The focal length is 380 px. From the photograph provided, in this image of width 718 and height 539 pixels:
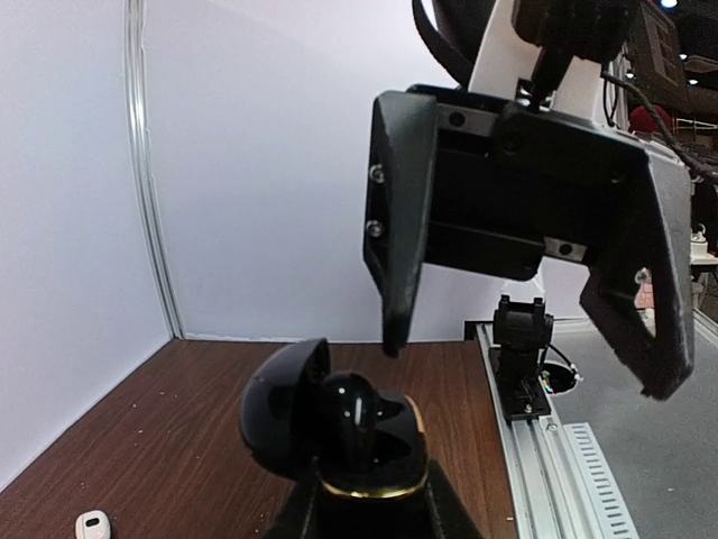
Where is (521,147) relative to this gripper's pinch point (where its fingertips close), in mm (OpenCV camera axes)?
(50, -98, 21)

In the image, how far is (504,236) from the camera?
137mm

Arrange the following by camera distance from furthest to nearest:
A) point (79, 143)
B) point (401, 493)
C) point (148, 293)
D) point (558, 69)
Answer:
point (148, 293), point (79, 143), point (558, 69), point (401, 493)

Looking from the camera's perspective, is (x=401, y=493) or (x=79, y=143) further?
(x=79, y=143)

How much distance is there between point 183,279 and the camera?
84.0 centimetres

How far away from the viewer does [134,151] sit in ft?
2.400

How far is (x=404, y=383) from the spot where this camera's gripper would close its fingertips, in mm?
524

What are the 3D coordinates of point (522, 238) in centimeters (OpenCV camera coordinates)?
(5.9, -1.6, 13.6)

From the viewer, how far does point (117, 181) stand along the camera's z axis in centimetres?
69.0

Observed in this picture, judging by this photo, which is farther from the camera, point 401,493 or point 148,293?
point 148,293

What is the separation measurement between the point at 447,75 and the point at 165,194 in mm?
665

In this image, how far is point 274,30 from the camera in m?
0.637

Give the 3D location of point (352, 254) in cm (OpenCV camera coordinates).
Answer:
(-3.2, -5.4, 75.7)

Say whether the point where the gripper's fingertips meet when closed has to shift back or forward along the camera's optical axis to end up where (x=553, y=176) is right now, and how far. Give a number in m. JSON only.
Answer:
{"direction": "forward", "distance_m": 0.026}

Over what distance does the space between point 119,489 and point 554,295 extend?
83.5cm

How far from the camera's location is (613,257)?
0.116 m

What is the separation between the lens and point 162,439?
48.2 cm

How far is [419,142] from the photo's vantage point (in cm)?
9.7

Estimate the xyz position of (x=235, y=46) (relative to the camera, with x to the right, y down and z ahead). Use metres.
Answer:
(-0.281, -0.493, 0.656)

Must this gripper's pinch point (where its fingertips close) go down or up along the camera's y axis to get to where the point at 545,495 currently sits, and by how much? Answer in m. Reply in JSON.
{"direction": "down", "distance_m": 0.185}

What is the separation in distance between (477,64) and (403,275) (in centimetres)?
9.9

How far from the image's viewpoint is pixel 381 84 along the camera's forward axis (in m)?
0.647

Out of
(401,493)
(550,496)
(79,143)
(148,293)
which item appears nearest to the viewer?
(401,493)

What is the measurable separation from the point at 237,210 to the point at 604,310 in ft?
2.502

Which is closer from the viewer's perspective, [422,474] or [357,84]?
[422,474]

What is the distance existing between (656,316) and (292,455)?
0.306 ft

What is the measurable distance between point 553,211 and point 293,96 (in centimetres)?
67.8
